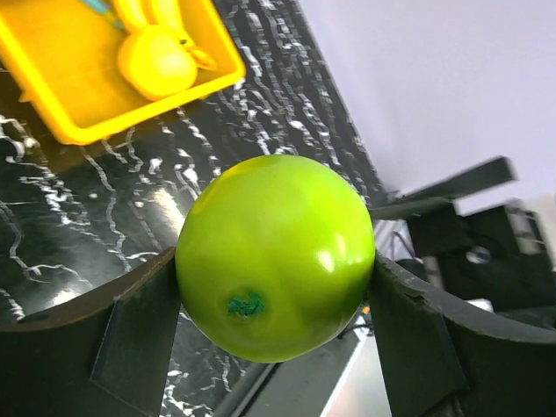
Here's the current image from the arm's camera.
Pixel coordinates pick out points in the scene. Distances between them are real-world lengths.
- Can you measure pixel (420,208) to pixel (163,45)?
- 30.6 centimetres.
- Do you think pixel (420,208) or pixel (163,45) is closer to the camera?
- Pixel (420,208).
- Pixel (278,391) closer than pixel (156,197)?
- Nope.
